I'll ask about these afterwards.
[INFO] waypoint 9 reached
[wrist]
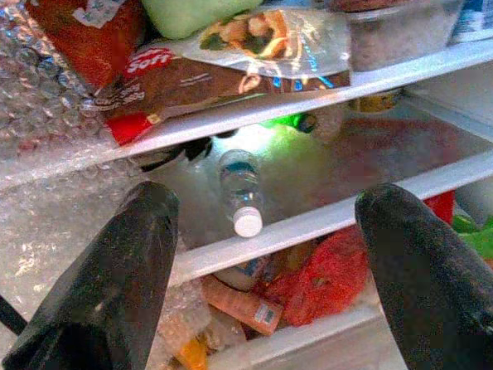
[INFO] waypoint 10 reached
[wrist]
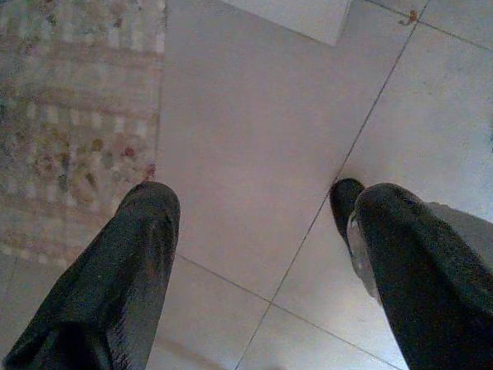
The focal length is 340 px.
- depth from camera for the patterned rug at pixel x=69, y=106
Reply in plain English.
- The depth at the patterned rug at pixel x=69, y=106 is 0.674 m.
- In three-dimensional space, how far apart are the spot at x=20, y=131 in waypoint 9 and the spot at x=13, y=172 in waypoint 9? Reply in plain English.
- The real-world distance between the spot at x=20, y=131 in waypoint 9 and the spot at x=13, y=172 in waypoint 9 is approximately 0.028 m.
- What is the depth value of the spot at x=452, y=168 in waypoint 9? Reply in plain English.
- In camera coordinates, the spot at x=452, y=168 in waypoint 9 has a depth of 0.440 m.
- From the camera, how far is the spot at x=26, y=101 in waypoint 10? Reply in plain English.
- In camera coordinates, the spot at x=26, y=101 in waypoint 10 has a depth of 0.689 m.
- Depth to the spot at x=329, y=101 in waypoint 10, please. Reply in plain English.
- The estimated depth of the spot at x=329, y=101 in waypoint 10 from the camera is 0.580 m.
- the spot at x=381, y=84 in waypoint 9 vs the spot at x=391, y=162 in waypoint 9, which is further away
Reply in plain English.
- In terms of distance to the camera, between the spot at x=381, y=84 in waypoint 9 and the spot at x=391, y=162 in waypoint 9 the larger belongs to the spot at x=391, y=162 in waypoint 9.
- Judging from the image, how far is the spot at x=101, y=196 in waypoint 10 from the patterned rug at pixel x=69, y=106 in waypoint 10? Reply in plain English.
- Measured point to point, the spot at x=101, y=196 in waypoint 10 and the patterned rug at pixel x=69, y=106 in waypoint 10 are 0.190 m apart.
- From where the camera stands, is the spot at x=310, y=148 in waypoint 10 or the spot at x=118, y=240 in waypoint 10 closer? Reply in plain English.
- Comparing the spot at x=310, y=148 in waypoint 10 and the spot at x=118, y=240 in waypoint 10, the smaller distance from the camera belongs to the spot at x=118, y=240 in waypoint 10.
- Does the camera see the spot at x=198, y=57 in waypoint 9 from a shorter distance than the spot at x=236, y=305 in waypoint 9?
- Yep.
